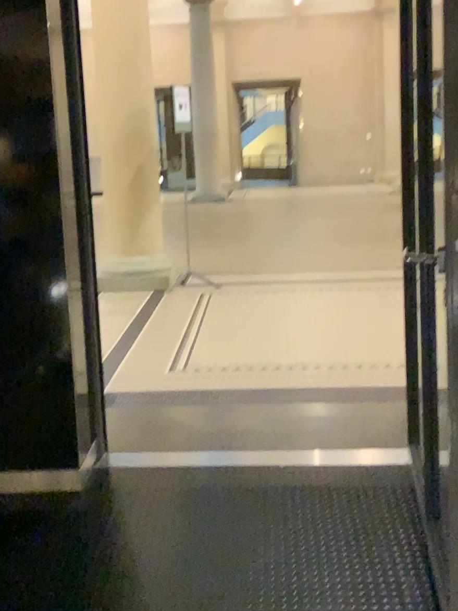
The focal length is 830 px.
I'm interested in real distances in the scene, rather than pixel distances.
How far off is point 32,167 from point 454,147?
1748 millimetres

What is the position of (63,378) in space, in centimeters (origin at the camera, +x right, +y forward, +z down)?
(-65, 329, 28)

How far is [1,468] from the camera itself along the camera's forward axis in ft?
11.2

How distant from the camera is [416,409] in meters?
3.38

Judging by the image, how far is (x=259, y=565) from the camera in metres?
2.81

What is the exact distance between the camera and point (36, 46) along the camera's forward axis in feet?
10.00

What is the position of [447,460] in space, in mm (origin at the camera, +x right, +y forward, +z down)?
(542, 2132, 383)

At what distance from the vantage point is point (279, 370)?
467cm

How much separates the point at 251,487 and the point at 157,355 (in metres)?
1.76

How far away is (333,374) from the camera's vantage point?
4.58 meters

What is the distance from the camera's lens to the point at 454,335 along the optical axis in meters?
2.07

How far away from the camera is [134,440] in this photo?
3.92m

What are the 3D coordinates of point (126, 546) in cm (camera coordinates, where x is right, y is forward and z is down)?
(-35, 296, 83)

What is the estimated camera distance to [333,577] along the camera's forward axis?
8.95 feet
